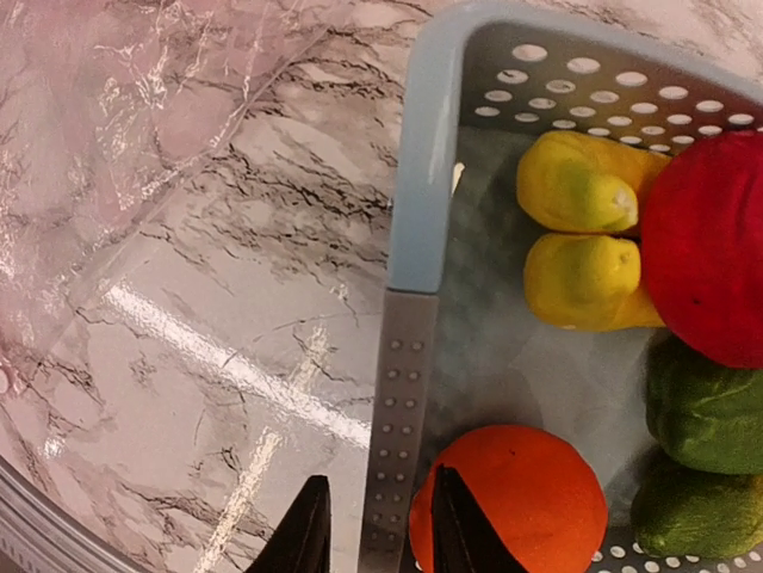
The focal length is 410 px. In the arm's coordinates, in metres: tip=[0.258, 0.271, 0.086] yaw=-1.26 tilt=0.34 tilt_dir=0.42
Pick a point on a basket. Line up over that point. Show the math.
Basket: at (502, 74)
Going straight down, the gripper lands at: (376, 491)
Error right in the picture ≈ 0.035 m
Error up in the picture ≈ 0.106 m
Picture right, in the arm's axes = (cos(yaw), sin(yaw)) = (cos(-1.26), sin(-1.26)) = (0.306, -0.952)
Picture up, in the arm's axes = (-sin(yaw), cos(yaw)) = (0.952, 0.306)
Move = error right × picture right + error up × picture up = 0.035 × (0.306, -0.952) + 0.106 × (0.952, 0.306) = (0.112, -0.001) m
New position = tip + move = (0.258, 0.271) + (0.112, -0.001) = (0.370, 0.270) m
Distance to move = √(0.112² + (-0.001)²) = 0.112 m
Already lined up (within 0.02 m)? 0.112 ≥ 0.02, so no
